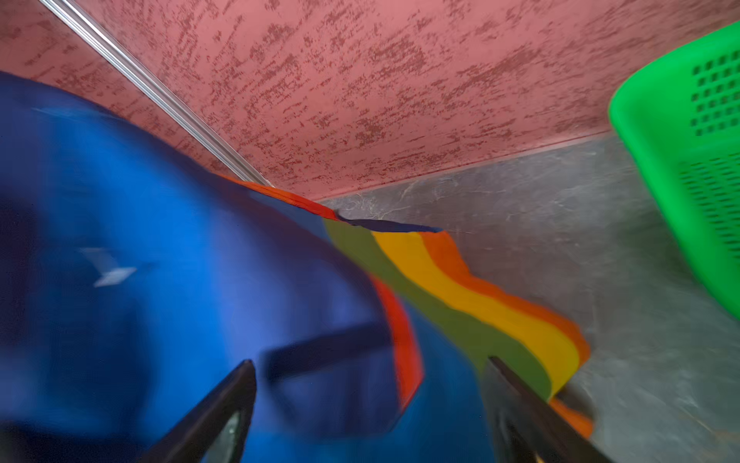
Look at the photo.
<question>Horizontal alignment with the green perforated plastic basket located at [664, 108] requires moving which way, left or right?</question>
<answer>right</answer>
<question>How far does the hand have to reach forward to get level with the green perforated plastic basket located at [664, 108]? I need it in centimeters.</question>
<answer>19.5</answer>
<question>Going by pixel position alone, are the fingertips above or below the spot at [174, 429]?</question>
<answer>above</answer>
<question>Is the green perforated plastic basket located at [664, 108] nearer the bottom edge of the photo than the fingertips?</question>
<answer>no</answer>
